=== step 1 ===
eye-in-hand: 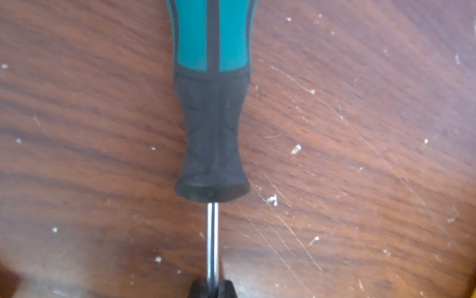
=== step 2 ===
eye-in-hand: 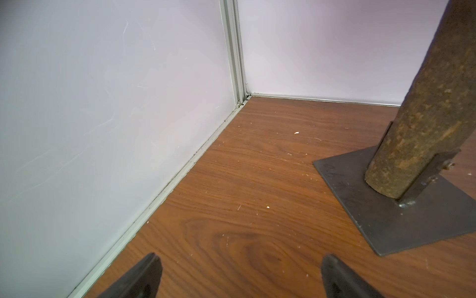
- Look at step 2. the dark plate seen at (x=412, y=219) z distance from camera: 19.6cm
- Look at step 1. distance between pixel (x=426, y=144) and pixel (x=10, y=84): 18.7cm
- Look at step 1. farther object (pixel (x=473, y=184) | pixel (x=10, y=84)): pixel (x=473, y=184)
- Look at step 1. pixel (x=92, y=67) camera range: 7.4cm
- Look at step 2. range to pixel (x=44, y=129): 17.2cm
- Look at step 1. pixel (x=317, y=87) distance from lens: 10.7cm
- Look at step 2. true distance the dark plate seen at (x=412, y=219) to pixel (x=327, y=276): 19.8cm
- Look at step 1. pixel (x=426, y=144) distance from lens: 13.4cm
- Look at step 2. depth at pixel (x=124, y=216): 26.1cm
